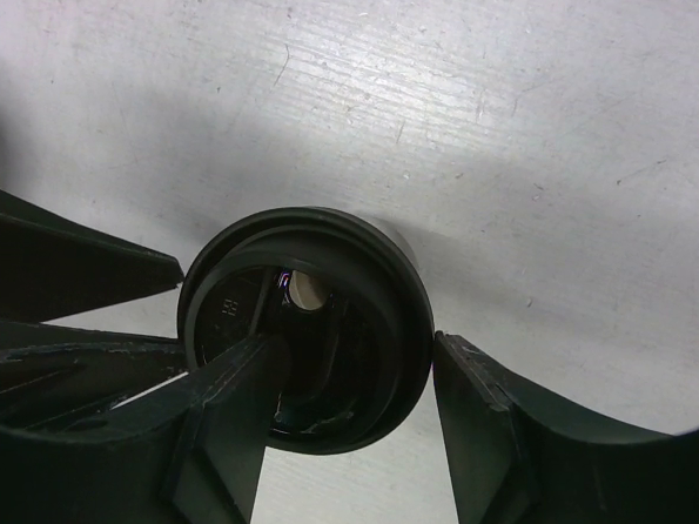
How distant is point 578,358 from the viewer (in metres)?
0.23

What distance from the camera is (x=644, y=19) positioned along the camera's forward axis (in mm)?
190

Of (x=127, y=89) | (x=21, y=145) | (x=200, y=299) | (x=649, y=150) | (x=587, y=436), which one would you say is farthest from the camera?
(x=21, y=145)

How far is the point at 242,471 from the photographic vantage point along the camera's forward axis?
0.363 ft

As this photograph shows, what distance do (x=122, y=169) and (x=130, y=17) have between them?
0.08 m

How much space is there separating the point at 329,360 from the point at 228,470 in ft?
0.16

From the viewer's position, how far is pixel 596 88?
0.653ft

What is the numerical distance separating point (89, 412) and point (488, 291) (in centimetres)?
17.6

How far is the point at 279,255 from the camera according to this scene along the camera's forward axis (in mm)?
136

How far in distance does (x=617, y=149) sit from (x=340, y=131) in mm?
128

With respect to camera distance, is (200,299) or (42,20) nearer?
(200,299)

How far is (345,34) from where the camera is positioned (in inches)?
8.67

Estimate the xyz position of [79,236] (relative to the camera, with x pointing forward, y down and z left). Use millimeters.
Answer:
(158, -9, 92)

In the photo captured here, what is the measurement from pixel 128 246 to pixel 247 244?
56mm

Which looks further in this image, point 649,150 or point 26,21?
point 26,21

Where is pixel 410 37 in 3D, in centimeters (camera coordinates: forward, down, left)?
(21.3, -10.4, -2.8)

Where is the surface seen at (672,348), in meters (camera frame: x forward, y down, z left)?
(0.213, 0.041, -0.152)

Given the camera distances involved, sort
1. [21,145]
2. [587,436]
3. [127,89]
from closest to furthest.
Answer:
1. [587,436]
2. [127,89]
3. [21,145]

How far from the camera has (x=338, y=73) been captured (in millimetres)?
225

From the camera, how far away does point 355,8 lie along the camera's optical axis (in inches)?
8.52

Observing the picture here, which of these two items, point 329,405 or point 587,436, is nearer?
point 587,436

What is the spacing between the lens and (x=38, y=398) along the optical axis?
0.14 m
